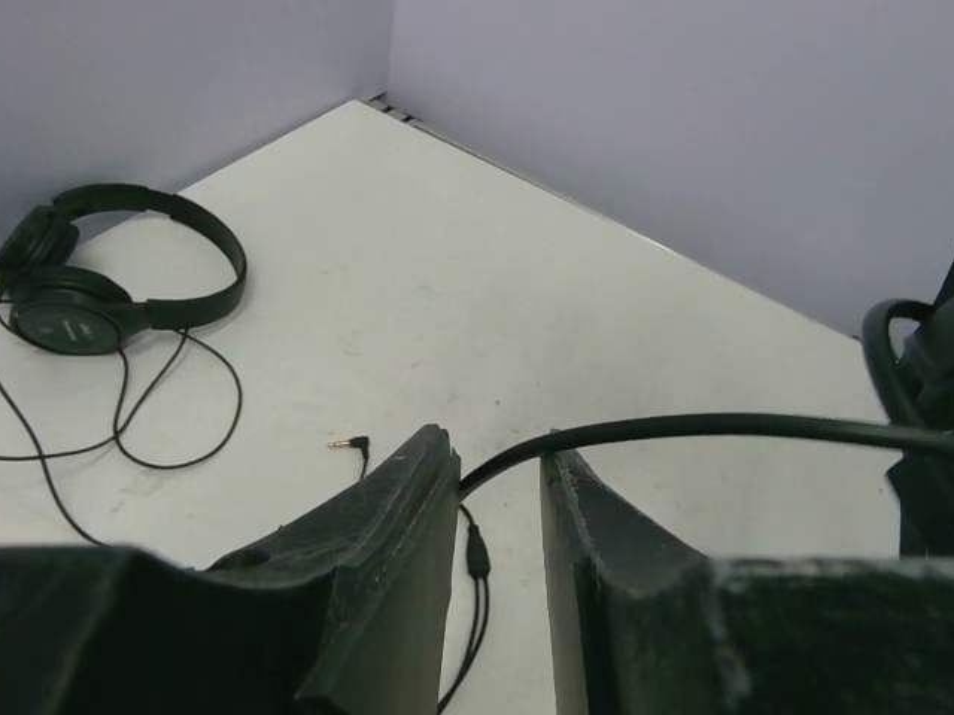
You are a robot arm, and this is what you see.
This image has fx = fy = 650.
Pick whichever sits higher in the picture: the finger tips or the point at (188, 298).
The point at (188, 298).
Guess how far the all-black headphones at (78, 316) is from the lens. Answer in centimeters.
42.2 cm.
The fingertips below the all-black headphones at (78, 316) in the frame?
Yes.
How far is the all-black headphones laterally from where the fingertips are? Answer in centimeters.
28.6 cm left.
